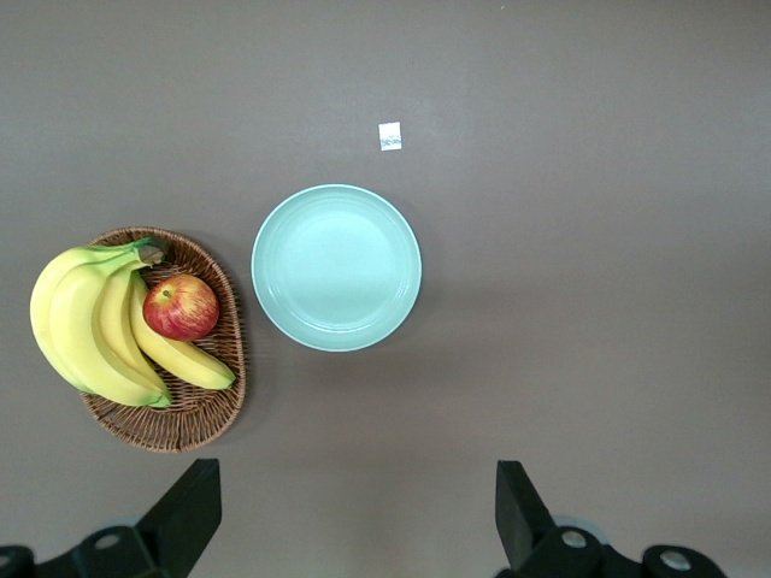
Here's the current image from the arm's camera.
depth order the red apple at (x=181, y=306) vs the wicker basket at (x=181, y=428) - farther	wicker basket
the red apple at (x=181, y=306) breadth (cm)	7.9
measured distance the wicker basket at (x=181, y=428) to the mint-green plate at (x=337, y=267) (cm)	28.8
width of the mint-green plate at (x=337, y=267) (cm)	20.0
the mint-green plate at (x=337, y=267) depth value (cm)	56.6
